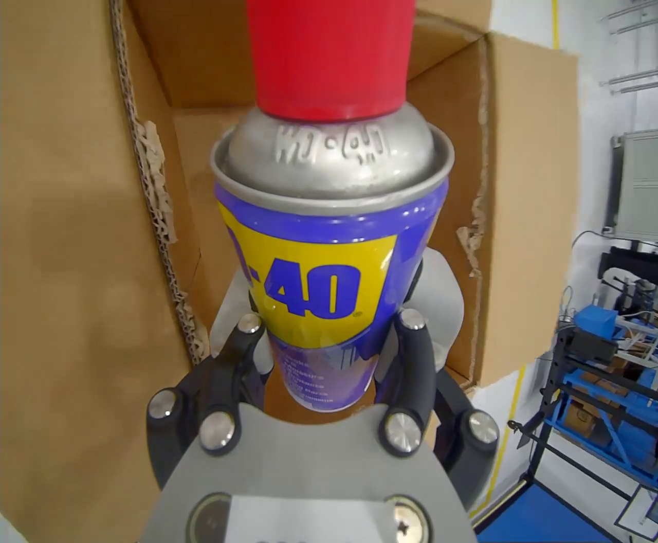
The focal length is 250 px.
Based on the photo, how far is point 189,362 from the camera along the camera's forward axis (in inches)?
5.14

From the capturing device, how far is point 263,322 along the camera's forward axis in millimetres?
95

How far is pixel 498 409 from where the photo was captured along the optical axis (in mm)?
1920

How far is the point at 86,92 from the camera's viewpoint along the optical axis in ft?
0.290

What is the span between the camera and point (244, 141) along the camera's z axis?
0.204 feet

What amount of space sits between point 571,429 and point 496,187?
3526mm

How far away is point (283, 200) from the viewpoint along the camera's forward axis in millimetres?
55

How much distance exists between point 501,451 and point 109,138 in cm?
325.7

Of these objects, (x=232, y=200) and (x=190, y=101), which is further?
(x=190, y=101)

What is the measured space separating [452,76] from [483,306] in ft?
0.647

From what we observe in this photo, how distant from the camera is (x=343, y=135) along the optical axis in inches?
2.13

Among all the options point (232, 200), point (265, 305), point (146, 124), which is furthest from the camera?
point (146, 124)

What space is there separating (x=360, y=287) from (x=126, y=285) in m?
0.108

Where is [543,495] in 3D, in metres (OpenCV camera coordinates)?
(2.428, 2.524, 2.282)

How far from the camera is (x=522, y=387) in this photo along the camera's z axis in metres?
2.030

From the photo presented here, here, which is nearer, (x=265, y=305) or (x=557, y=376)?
(x=265, y=305)

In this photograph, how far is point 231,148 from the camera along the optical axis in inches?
2.61

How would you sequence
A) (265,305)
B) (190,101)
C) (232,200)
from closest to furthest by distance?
(232,200) → (265,305) → (190,101)

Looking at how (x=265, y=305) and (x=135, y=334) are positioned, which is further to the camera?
(x=135, y=334)

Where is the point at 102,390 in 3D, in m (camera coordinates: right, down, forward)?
(-0.107, 0.063, 0.114)

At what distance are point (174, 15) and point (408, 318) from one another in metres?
0.186

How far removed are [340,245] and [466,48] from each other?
0.224 meters

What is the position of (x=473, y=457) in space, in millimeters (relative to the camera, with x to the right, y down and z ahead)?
(41, 52, 62)
